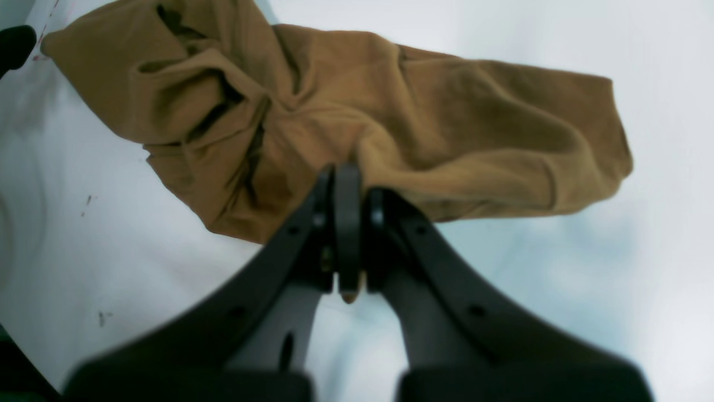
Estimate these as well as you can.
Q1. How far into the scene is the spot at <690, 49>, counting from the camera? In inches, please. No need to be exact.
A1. 7 in.

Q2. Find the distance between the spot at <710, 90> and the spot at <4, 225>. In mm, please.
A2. 708 mm.

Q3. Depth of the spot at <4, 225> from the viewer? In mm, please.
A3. 387 mm.

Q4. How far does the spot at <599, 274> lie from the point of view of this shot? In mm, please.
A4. 185 mm.

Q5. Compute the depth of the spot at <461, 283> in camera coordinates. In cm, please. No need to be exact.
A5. 7 cm.

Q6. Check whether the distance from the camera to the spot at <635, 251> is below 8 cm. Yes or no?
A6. No.

